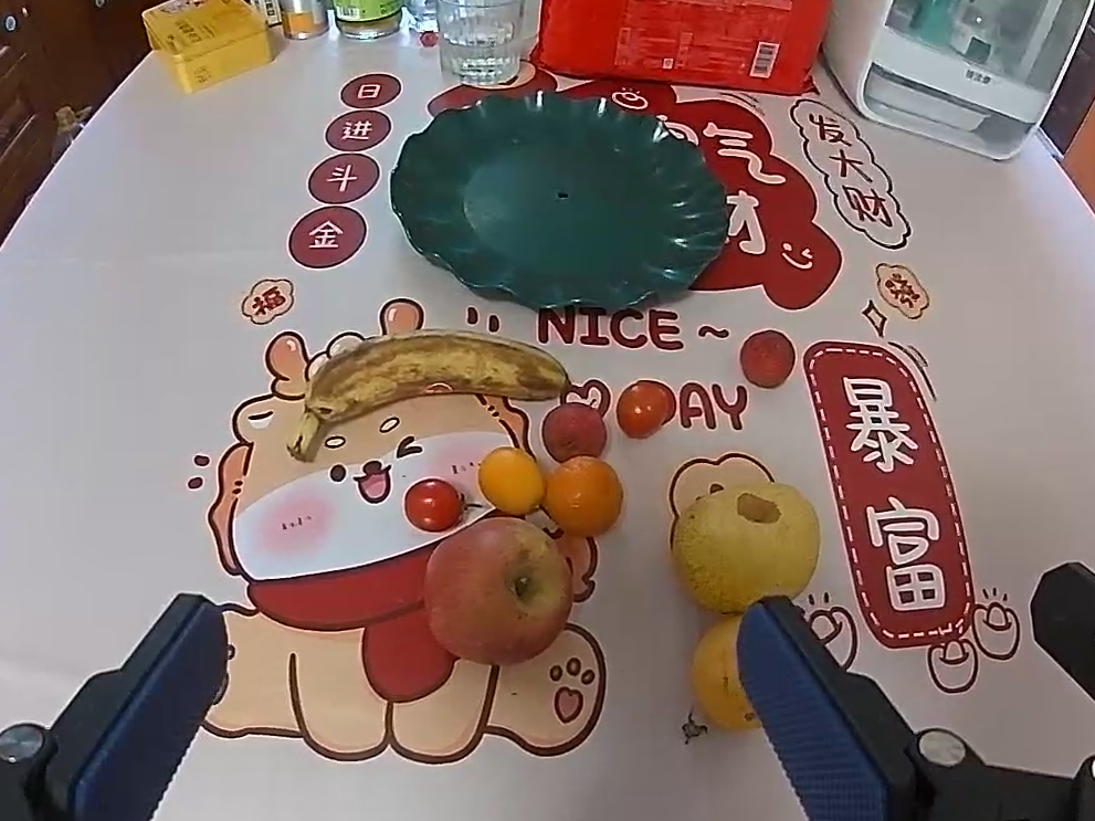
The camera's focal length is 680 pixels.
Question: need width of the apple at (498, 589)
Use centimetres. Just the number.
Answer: 6.5

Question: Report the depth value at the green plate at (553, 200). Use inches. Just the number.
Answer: 18.6

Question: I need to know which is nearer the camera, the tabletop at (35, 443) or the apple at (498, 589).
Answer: apple

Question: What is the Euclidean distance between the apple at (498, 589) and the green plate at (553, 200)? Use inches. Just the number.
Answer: 12.0

